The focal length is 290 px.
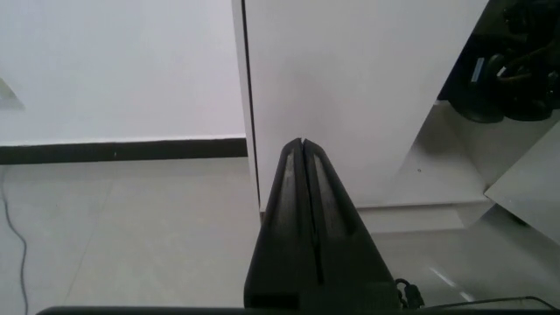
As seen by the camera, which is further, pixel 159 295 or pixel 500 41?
pixel 159 295

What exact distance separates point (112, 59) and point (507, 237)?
1057 mm

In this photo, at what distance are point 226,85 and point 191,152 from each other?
0.813 feet

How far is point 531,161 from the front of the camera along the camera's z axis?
510 mm

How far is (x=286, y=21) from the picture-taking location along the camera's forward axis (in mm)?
293

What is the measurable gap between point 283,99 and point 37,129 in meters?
0.742

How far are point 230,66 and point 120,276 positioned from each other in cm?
53.9

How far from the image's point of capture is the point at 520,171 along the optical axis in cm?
53.7

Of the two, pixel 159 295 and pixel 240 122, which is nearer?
pixel 159 295

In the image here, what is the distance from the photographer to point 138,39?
58.7cm

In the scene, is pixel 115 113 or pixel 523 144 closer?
pixel 523 144

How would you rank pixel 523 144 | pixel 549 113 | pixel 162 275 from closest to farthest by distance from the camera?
pixel 549 113 → pixel 523 144 → pixel 162 275

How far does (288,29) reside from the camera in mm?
299

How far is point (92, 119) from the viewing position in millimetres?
730

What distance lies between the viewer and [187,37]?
1.931 ft

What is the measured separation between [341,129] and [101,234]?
64.4 cm

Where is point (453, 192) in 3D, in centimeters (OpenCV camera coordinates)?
(38.5, 6.8, 60.8)

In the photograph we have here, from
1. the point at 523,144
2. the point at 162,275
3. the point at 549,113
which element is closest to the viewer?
the point at 549,113

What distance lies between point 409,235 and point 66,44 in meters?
0.907

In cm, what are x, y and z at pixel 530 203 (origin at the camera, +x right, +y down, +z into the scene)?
(48.4, 8.0, 52.8)

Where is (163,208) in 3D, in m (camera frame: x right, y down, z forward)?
(-0.298, 0.124, 0.746)

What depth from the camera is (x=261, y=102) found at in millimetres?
368

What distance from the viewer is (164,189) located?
78.0 cm
